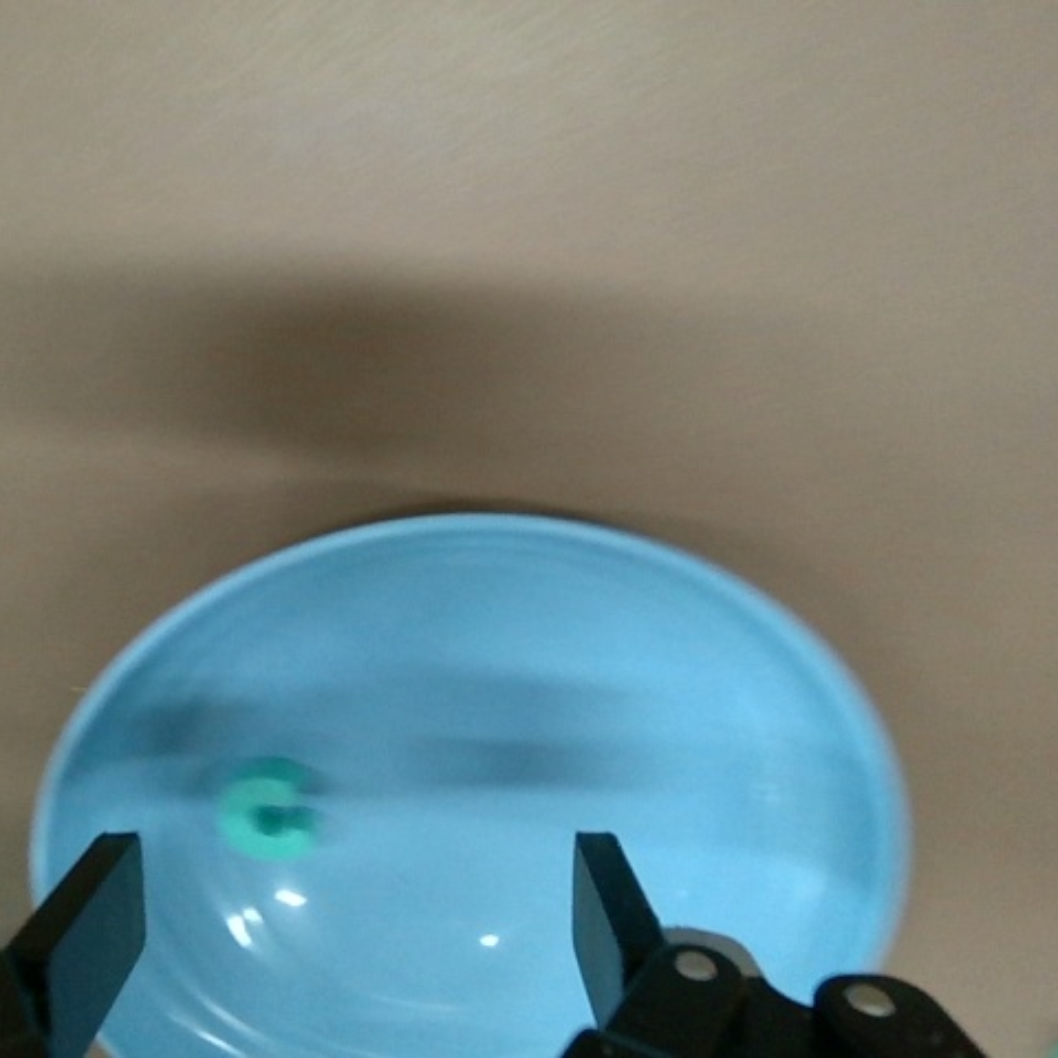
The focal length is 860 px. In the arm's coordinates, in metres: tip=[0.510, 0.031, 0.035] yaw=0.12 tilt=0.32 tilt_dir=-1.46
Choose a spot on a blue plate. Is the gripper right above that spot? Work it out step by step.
Blue plate: at (358, 743)
Spot straight below the gripper: (369, 728)
Offset right in the picture ≈ -0.003 m
Offset up in the picture ≈ -0.005 m
Picture right, in the arm's axes = (cos(yaw), sin(yaw)) = (cos(0.12), sin(0.12)) = (0.993, 0.120)
Picture up, in the arm's axes = (-sin(yaw), cos(yaw)) = (-0.120, 0.993)
Move = offset right · picture right + offset up · picture up = -0.003 · (0.993, 0.120) + (-0.005) · (-0.120, 0.993) = (-0.002, -0.005) m
Goal = tip + move = (0.510, 0.031) + (-0.002, -0.005) = (0.508, 0.026) m
Distance to move = √((-0.002)² + (-0.005)²) = 0.005 m
Lined up (within 0.02 m)? 0.005 < 0.02, so yes
